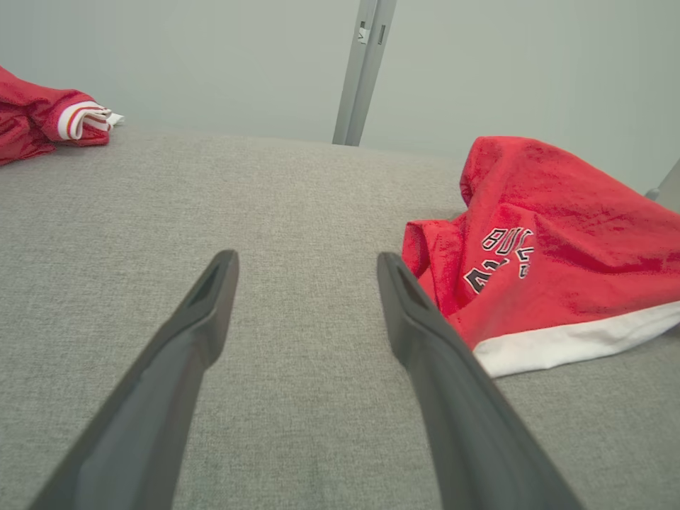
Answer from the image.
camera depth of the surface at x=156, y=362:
6cm
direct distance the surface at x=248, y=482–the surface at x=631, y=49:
114cm
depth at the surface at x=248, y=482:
15cm
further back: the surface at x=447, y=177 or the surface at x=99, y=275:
the surface at x=447, y=177
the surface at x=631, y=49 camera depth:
83cm
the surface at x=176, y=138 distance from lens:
38cm
